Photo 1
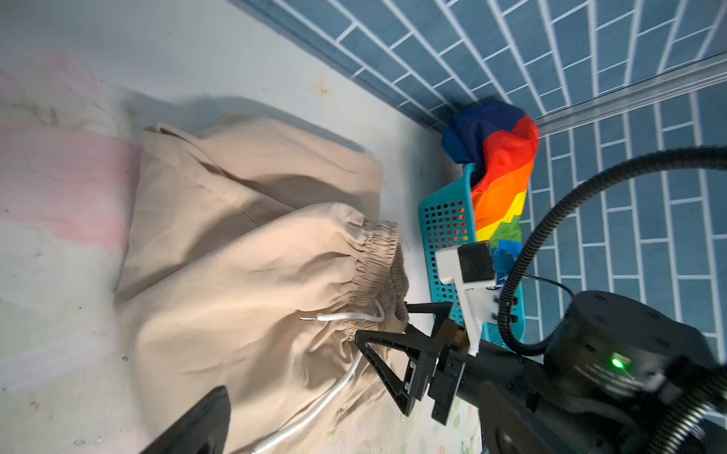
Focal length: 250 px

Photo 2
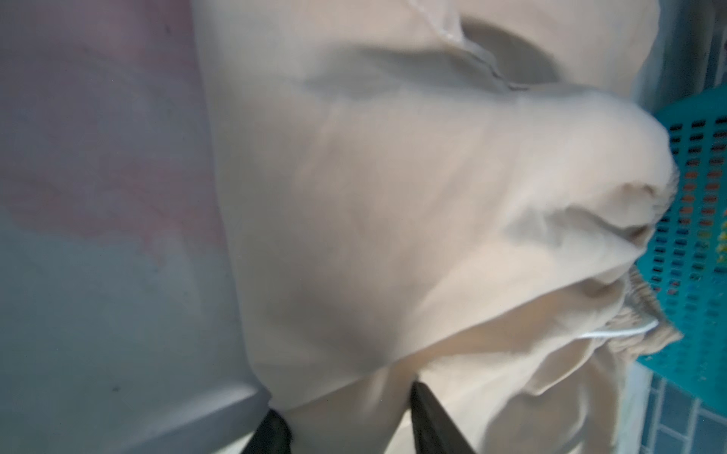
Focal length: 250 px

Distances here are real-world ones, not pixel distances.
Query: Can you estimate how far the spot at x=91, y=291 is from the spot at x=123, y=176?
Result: Approximately 2.8 cm.
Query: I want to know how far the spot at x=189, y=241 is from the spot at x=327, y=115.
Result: It comes to 5.1 cm.
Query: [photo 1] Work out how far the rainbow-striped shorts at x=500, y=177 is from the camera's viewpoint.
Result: Roughly 40.7 cm.
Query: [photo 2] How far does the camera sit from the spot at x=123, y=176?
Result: Somewhere near 6.3 cm.
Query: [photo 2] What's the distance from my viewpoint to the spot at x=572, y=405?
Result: 14.9 cm from the camera.
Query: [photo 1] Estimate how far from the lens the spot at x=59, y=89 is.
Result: Looks like 16.7 cm.
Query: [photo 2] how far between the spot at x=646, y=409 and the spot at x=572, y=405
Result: About 60.2 cm.
